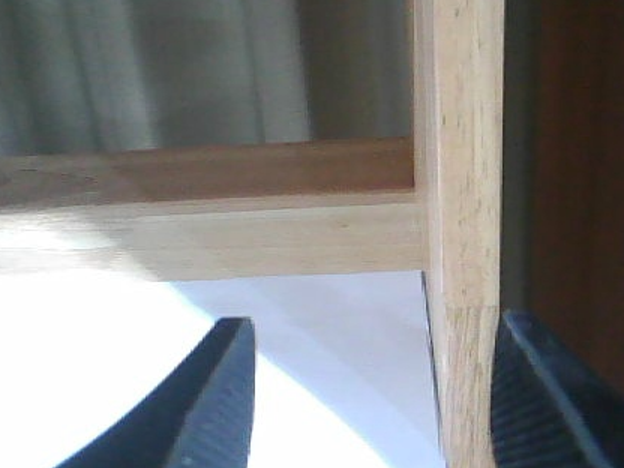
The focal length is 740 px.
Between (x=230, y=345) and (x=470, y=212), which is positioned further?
(x=470, y=212)

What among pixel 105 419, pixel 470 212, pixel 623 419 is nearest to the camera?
pixel 623 419

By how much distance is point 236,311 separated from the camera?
0.386 metres

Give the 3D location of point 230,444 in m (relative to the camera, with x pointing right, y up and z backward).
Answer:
(-0.011, -0.029, -0.105)

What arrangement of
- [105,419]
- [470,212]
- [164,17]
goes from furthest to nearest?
[164,17]
[105,419]
[470,212]

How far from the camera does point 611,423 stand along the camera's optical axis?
8.4 centimetres

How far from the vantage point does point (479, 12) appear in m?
0.144

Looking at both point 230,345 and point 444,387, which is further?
point 444,387

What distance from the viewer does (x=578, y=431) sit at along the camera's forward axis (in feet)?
0.273

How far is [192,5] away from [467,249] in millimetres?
511

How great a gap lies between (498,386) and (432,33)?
74 mm

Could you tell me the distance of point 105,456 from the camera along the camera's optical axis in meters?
0.082

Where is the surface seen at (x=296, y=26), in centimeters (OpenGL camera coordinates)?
(-1.3, 17.2, -60.8)

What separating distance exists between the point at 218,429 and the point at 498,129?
9.1 centimetres

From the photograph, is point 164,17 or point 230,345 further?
point 164,17

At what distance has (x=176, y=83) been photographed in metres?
0.652

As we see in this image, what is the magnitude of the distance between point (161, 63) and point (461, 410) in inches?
20.43

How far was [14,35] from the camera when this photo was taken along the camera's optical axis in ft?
2.126

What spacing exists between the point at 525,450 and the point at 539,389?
1.2 centimetres

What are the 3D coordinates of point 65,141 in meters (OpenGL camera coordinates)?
(-0.223, 0.085, -0.694)

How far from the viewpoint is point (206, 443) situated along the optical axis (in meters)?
0.092

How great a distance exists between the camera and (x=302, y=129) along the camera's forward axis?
0.680 m

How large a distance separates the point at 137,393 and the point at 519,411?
25.7cm
